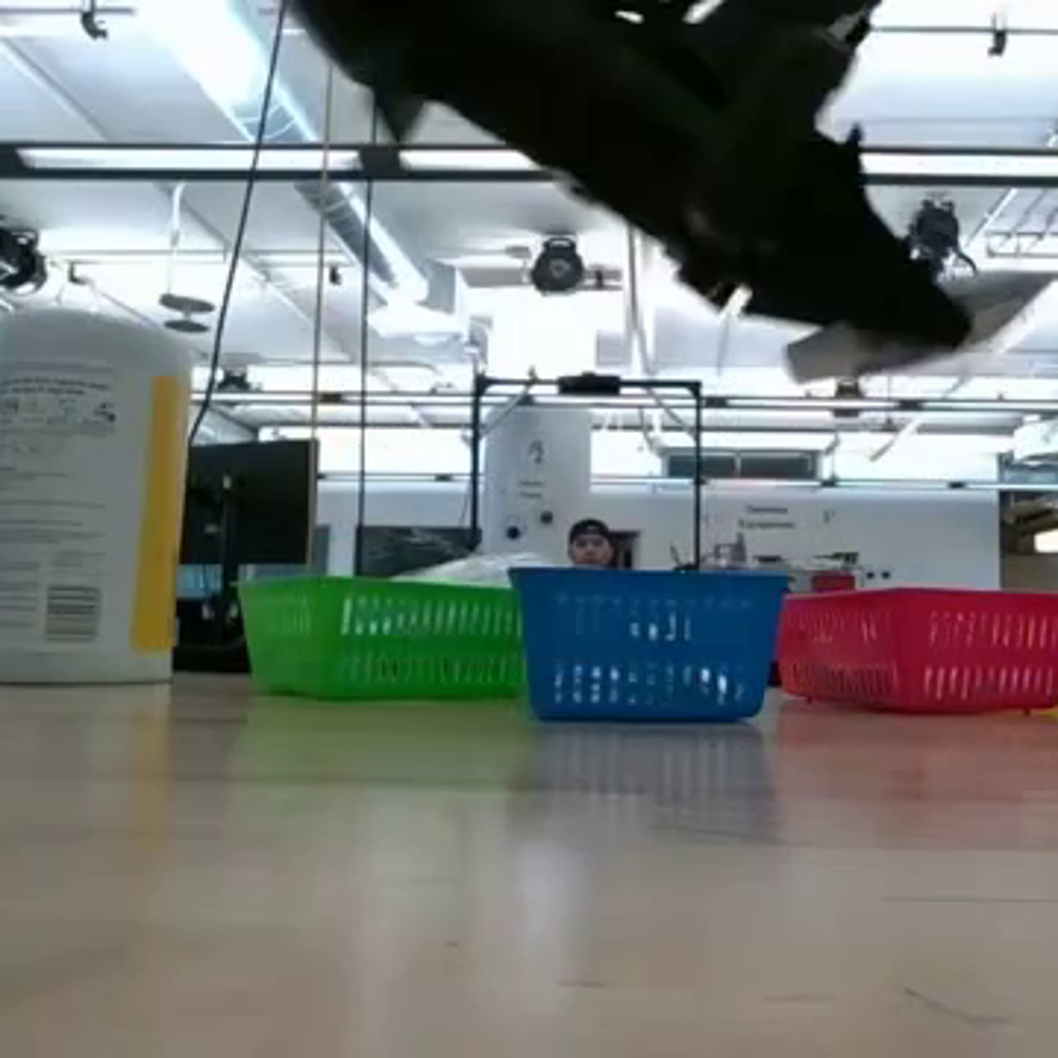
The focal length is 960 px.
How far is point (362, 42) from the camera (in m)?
0.32
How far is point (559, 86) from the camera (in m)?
0.30
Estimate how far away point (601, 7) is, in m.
0.31
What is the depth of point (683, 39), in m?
0.30
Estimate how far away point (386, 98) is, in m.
0.32
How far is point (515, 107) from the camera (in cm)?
31.0
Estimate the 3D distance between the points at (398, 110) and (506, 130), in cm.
4.0
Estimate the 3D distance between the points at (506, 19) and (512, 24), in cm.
0.3
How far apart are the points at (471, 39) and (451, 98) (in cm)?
2.4
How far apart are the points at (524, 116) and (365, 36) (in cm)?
6.2
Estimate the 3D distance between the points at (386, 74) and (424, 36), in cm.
1.7
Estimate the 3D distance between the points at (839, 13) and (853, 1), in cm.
0.9
